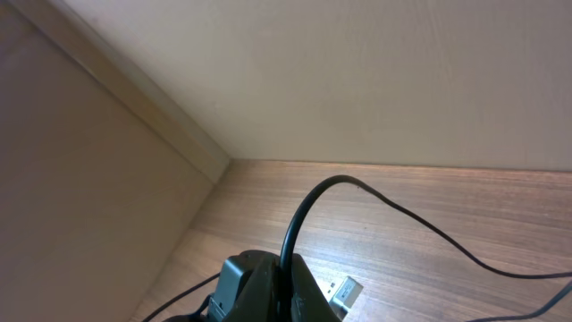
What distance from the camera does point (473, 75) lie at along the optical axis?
1.272 feet

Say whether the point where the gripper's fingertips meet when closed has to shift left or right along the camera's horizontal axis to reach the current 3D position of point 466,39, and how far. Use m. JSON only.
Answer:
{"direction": "right", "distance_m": 0.227}

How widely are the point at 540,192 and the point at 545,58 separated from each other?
0.741 feet

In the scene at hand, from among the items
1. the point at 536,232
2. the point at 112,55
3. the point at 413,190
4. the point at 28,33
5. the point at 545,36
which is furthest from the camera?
the point at 112,55

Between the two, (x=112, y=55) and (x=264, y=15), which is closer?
(x=264, y=15)

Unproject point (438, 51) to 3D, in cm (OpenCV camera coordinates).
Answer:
(20.7, -14.5, 38.3)

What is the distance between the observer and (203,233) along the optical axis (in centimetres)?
87.0

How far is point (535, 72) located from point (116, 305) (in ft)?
3.353

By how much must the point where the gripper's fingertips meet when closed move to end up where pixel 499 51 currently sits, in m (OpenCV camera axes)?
(0.264, -0.167, 0.255)

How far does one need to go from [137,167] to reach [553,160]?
0.925 meters

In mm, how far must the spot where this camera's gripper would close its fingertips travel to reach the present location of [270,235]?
636

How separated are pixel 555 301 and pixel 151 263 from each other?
0.896 metres

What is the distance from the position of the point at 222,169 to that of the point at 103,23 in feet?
1.772

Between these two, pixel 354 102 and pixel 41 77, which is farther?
pixel 41 77

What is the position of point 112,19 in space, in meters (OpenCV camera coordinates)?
(-0.397, -0.327, 0.666)

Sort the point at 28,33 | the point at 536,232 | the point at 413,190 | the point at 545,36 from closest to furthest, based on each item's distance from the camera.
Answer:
1. the point at 545,36
2. the point at 536,232
3. the point at 413,190
4. the point at 28,33

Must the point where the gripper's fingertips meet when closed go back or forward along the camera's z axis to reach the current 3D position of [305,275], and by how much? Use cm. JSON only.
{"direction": "back", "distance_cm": 1.9}

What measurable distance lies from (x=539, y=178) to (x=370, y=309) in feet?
1.135

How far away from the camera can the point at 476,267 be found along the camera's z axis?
1.425 feet

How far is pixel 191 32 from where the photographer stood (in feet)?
1.899

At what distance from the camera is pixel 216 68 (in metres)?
0.642

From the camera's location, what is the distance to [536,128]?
0.411m

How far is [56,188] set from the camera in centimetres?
70.4

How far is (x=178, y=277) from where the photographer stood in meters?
0.807

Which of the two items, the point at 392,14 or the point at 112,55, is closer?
the point at 392,14

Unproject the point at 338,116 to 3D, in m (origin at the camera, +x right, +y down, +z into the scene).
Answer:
(0.112, -0.088, 0.589)

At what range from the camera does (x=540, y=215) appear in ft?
1.413
